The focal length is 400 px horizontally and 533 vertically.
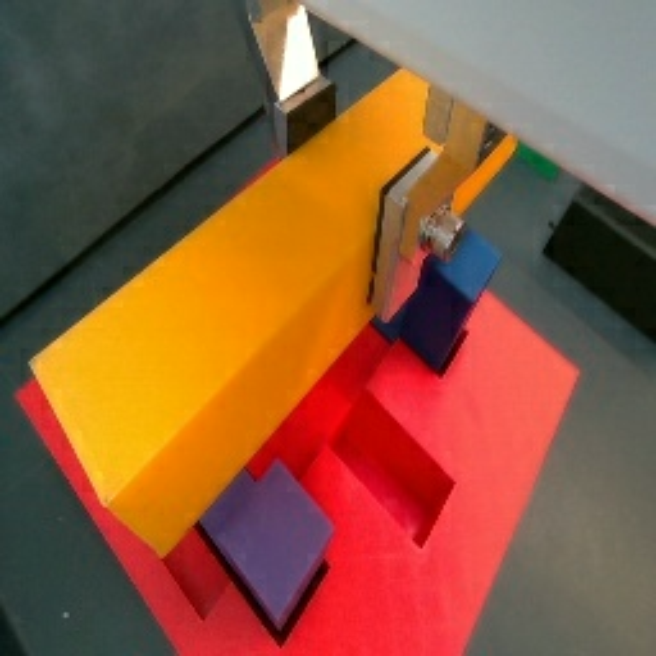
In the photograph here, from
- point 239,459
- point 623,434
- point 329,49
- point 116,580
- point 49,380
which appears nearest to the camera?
point 49,380

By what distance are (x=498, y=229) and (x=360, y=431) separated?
8.29 inches

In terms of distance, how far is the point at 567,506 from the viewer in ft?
0.867

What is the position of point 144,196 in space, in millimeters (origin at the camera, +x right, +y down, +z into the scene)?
(-147, -85, 335)

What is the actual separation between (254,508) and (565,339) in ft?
0.931

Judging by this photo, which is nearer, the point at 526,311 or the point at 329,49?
the point at 526,311

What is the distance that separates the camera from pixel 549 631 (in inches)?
9.18

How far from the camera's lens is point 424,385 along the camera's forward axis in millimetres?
233

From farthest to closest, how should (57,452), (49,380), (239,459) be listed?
(57,452)
(239,459)
(49,380)

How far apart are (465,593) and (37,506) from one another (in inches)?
9.64

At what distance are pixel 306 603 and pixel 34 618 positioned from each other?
0.155 metres

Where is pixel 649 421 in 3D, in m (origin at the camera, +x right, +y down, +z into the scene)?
(0.244, 0.050, 0.295)

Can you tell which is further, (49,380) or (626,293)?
(626,293)

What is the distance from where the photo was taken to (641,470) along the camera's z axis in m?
0.279

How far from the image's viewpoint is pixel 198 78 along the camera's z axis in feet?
1.160

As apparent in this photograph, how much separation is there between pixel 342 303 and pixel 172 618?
136mm

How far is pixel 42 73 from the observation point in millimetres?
286

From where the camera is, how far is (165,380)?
9.3cm

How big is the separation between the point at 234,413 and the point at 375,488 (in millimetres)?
172

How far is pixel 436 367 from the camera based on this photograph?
9.19 inches

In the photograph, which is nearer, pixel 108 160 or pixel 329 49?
pixel 108 160

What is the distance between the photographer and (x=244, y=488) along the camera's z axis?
5.82 inches

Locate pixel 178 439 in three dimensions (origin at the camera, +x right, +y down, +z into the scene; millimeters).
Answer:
(-31, 18, 88)
